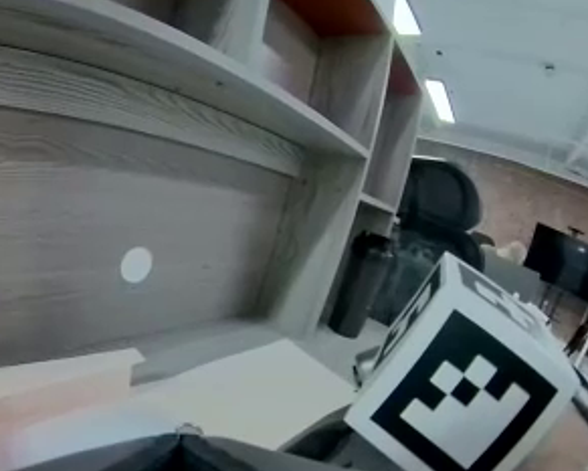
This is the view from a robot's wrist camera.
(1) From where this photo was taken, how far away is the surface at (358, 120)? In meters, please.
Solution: 0.529 meters
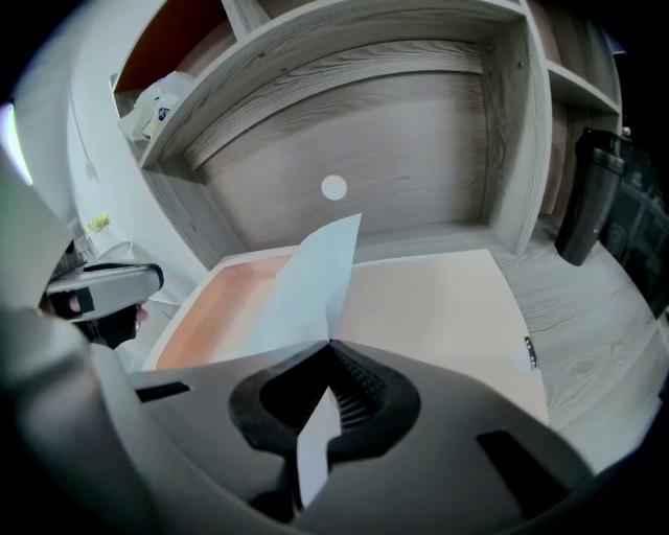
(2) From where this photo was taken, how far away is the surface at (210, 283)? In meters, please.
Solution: 0.260 meters
